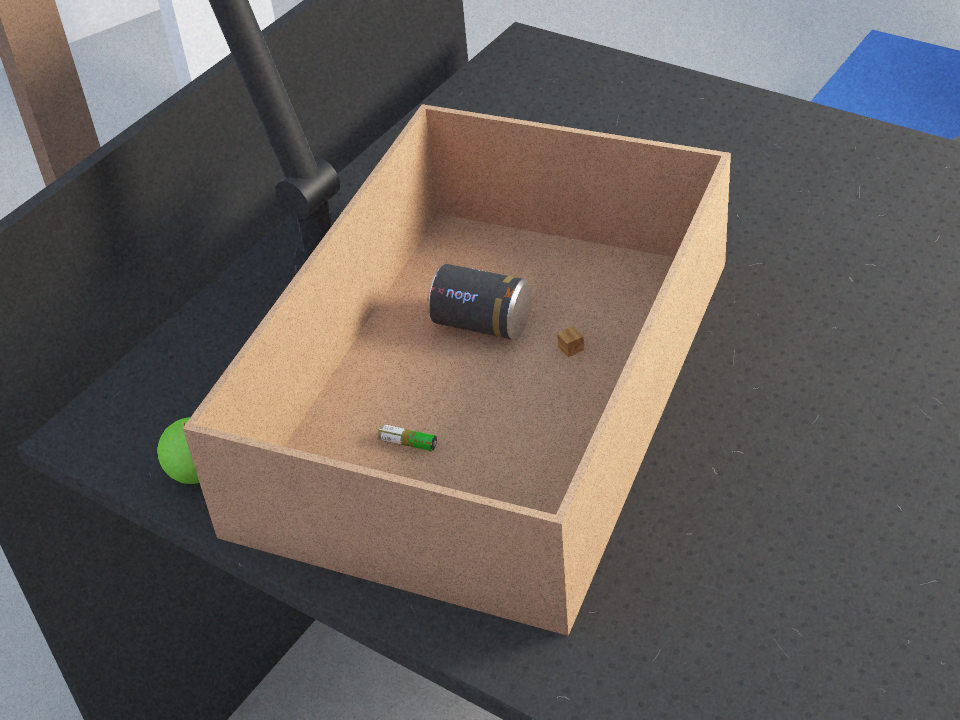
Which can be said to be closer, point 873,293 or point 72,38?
point 873,293

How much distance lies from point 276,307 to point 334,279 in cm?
13.0

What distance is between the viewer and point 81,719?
2504 millimetres

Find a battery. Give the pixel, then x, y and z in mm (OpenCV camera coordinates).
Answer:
(407,437), at (-81, 87, 1602)

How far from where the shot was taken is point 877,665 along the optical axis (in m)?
1.360

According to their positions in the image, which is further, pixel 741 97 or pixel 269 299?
pixel 741 97

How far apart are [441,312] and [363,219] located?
144 millimetres

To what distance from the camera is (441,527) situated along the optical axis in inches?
53.97

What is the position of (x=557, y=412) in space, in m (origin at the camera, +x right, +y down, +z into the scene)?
(0.089, 0.060, 1.635)

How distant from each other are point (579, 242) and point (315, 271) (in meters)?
0.402

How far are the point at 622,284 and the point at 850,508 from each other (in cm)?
43.5

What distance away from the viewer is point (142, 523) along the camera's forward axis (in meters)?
1.592

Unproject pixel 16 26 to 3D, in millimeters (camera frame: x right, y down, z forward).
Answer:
(-786, -565, 2427)

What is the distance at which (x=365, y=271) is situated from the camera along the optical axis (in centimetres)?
174.1

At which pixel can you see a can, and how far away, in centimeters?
(479,301), 169.1 centimeters

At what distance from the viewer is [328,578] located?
1488mm

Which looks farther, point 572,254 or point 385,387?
point 572,254

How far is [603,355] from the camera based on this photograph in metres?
1.698

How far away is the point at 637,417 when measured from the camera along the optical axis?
1.506 metres
